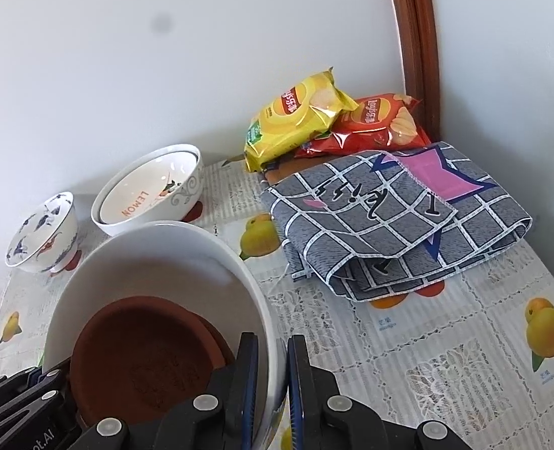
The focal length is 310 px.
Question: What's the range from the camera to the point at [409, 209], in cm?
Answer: 32.1 centimetres.

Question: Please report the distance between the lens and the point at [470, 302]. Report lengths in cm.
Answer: 25.2 centimetres.

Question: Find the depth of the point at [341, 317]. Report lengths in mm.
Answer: 279 millimetres.

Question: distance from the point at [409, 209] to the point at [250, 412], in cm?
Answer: 30.1 centimetres.

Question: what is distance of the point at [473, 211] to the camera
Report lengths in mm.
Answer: 288 millimetres.

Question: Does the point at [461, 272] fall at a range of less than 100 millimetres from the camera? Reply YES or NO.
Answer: NO.

